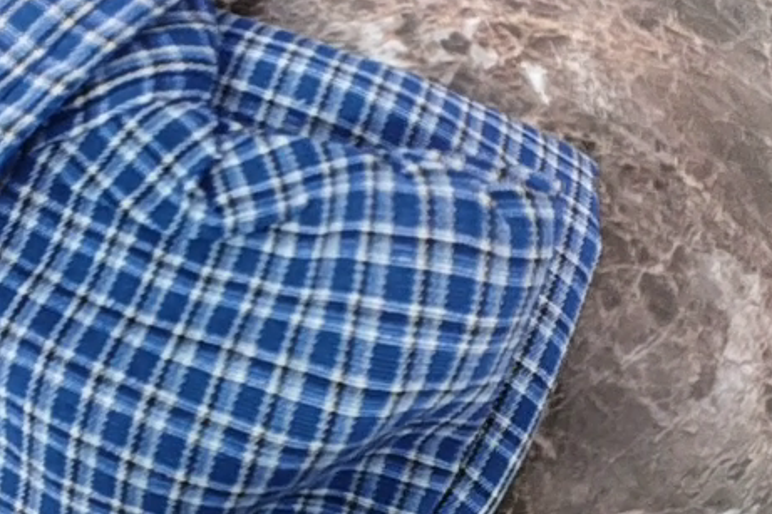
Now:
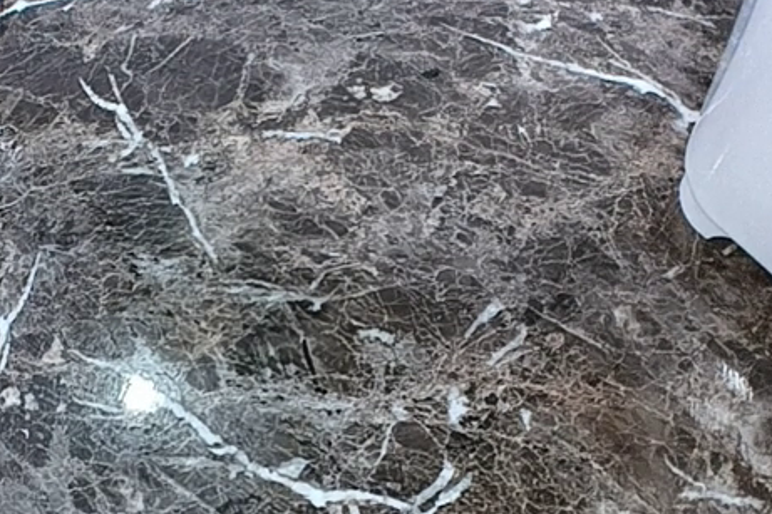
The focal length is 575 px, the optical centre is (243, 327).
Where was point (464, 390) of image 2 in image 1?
[394, 30]
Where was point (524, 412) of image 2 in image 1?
[531, 69]
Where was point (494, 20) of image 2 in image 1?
out of view
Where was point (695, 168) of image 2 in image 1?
out of view
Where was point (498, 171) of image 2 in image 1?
out of view
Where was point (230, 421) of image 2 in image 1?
out of view
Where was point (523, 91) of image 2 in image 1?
out of view
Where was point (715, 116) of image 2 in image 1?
out of view
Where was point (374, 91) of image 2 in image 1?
out of view
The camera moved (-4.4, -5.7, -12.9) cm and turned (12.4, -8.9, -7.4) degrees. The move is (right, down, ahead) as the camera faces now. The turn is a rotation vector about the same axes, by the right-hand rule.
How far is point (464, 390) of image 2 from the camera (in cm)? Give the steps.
In image 1: (394, 30)
Lens distortion: too large to triangulate
Depth by eye: about 23.1 cm
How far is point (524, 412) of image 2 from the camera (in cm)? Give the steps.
In image 1: (531, 69)
Lens distortion: too large to triangulate
Depth by eye: about 22.1 cm
